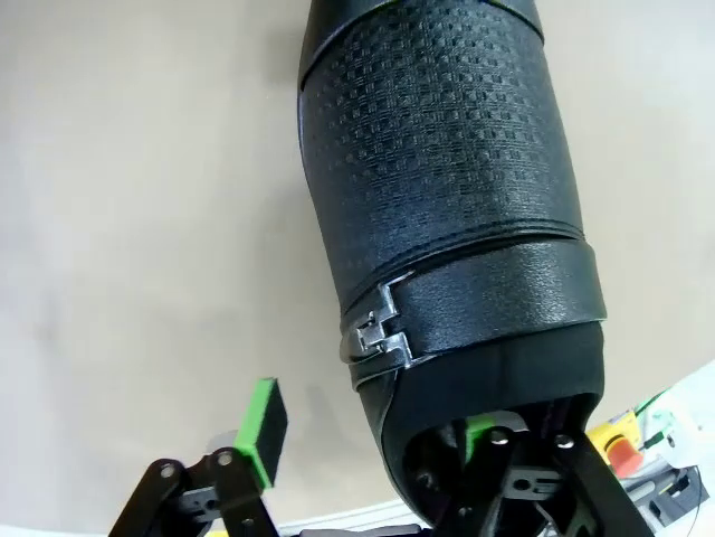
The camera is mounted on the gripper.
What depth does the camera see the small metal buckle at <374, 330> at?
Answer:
10.6 centimetres.
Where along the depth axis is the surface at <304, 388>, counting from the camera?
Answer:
20.2 centimetres.
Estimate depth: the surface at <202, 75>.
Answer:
13.7 centimetres.
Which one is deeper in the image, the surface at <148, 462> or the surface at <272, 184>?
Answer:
The surface at <148, 462>.
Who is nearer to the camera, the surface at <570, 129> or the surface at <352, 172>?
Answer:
The surface at <352, 172>.
